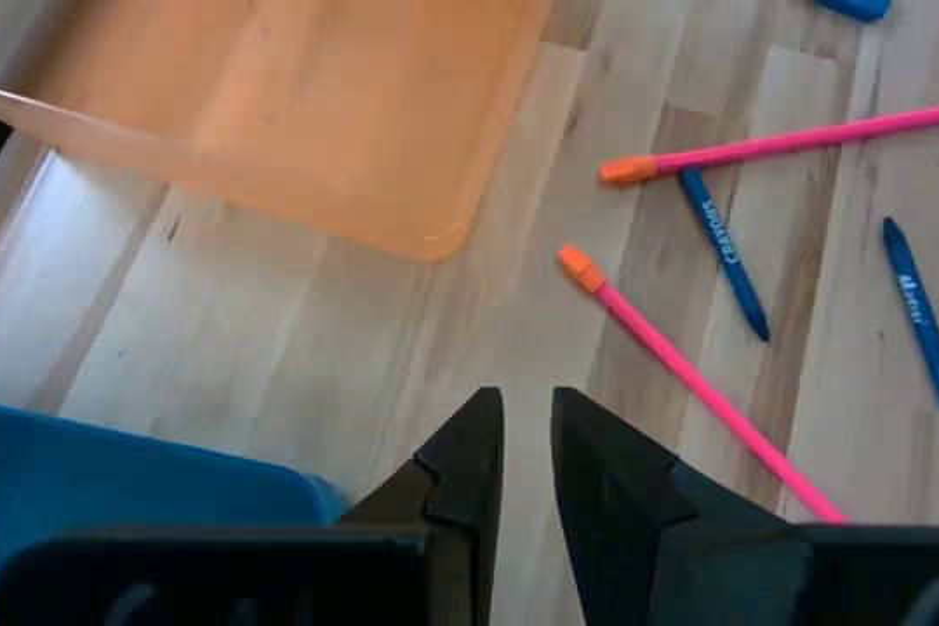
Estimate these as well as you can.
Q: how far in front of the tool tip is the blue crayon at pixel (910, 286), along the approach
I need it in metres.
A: 0.138m
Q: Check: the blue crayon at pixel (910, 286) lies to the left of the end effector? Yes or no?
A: No
